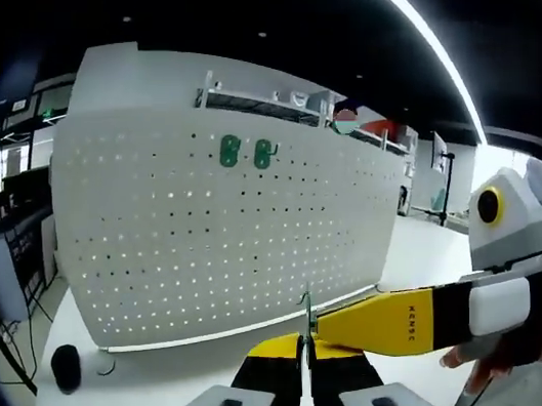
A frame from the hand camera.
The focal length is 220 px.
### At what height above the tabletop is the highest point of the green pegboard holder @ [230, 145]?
It reaches 33.4 centimeters.

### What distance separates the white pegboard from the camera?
25.5 centimeters, roughly.

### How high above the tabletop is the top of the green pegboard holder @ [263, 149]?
Its top is 33.1 centimeters up.

